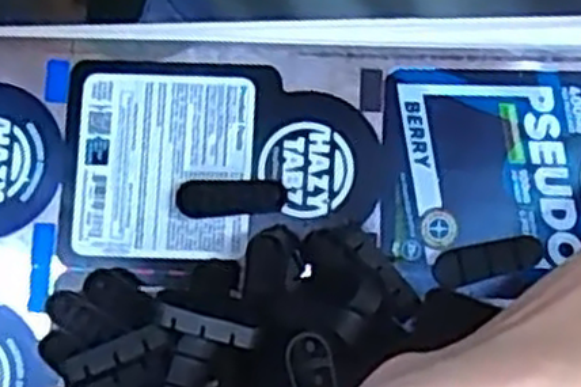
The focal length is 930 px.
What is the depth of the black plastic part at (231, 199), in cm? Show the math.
Edges: (174, 200), (286, 196)
Physical span ≈ 5.0 cm
Span in pixels = √((286 − 174)² + (200 − 196)²) = 112 px
Distance = focal length × physical span / span in pixels = 930 × 5.0 / 112 = 41.5 cm
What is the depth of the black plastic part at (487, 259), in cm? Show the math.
Edges: (432, 274), (542, 246)
Physical span ≈ 5.0 cm
Span in pixels = √((542 − 432)² + (274 − 246)²) = 114 px
Distance = focal length × physical span / span in pixels = 930 × 5.0 / 114 = 40.8 cm
